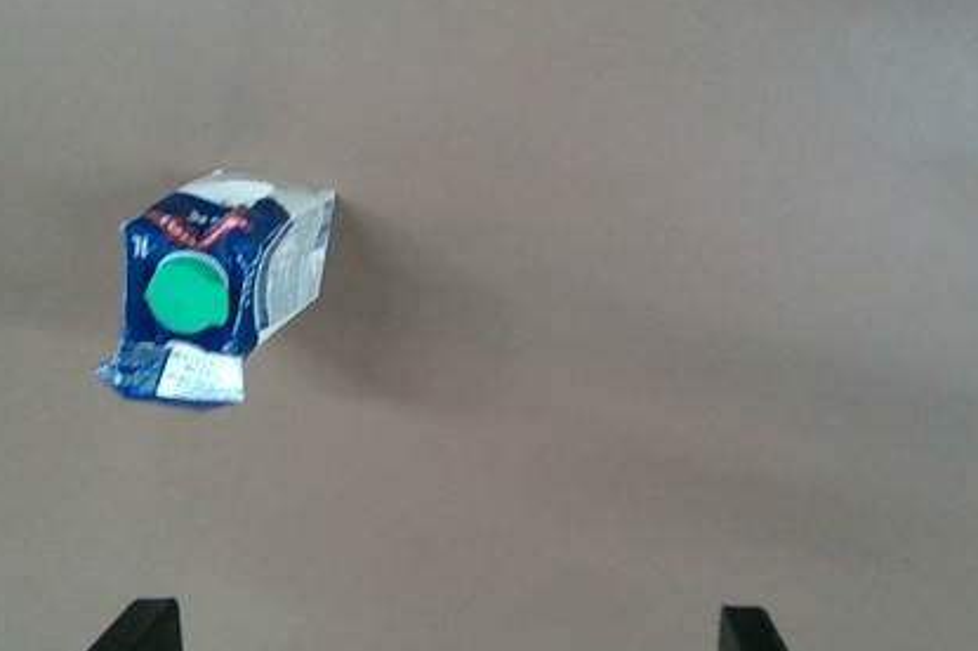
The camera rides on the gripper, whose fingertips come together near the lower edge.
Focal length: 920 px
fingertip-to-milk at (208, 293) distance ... 255 millimetres
